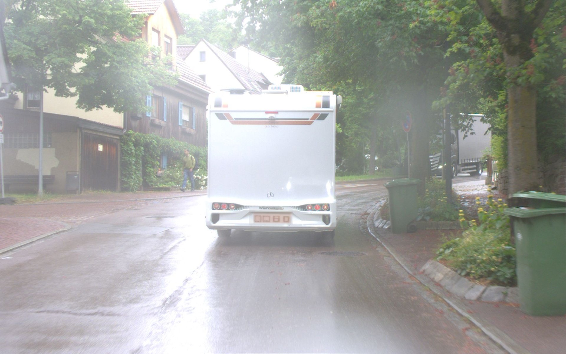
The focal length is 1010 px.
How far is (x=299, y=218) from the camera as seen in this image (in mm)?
16870

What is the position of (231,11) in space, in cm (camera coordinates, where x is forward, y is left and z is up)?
(2078, 102, 330)

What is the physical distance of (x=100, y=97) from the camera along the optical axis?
37.6 metres

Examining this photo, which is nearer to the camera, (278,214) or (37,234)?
(278,214)

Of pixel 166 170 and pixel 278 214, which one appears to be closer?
pixel 278 214

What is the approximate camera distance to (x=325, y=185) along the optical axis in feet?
55.5

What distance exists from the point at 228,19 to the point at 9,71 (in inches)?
225

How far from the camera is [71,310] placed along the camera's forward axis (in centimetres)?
1024

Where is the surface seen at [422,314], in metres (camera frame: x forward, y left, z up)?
(10.10, -1.42, -1.40)

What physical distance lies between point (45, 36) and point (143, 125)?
11.4 meters

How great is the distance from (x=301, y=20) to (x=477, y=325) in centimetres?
1419

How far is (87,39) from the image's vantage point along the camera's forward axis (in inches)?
1309

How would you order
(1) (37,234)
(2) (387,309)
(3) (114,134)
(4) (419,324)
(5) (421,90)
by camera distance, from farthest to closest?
(3) (114,134), (5) (421,90), (1) (37,234), (2) (387,309), (4) (419,324)

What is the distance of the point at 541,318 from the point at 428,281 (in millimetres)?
3165

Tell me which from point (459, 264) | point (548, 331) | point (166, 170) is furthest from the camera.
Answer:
point (166, 170)

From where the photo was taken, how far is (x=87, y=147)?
38388 millimetres

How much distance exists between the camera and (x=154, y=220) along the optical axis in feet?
75.5

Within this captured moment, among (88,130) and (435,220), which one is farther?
(88,130)

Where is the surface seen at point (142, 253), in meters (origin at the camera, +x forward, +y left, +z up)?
(15.57, 2.13, -1.23)

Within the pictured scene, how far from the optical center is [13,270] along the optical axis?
13.4 m

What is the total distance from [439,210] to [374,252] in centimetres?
513

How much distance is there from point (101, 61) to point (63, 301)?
90.9 ft

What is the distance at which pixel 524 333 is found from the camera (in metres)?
8.77
